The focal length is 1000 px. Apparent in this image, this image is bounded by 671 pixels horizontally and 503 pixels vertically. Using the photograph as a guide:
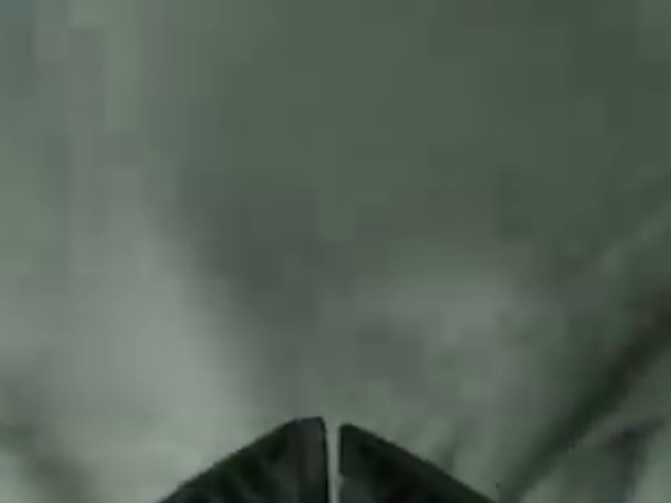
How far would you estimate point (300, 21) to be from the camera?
154mm

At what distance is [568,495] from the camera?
15.7 cm

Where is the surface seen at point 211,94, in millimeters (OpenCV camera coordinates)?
(-19, -25, 159)

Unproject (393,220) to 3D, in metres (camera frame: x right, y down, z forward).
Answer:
(0.009, -0.005, 0.156)

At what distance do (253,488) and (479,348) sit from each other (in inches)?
2.07

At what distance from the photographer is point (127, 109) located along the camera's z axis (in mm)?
164

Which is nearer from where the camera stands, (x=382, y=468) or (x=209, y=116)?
(x=382, y=468)

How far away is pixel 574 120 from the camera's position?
146mm

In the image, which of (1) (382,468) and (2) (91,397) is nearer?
(1) (382,468)

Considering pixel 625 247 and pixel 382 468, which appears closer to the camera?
pixel 382 468

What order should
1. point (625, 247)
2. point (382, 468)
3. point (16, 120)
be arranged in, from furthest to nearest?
point (16, 120) → point (625, 247) → point (382, 468)

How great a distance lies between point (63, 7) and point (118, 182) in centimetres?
2.9

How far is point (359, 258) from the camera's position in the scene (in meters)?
0.158

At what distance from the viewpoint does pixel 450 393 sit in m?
0.159

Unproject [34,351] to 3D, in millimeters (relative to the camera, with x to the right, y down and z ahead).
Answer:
(-52, 17, 176)

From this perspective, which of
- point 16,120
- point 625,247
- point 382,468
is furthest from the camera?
point 16,120

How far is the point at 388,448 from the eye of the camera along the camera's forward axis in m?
0.126

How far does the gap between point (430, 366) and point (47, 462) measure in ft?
0.237

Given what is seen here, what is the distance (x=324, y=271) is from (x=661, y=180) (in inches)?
2.11

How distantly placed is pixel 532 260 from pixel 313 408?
0.146 ft

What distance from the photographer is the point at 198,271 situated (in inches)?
6.53

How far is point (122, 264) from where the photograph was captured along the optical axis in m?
0.169
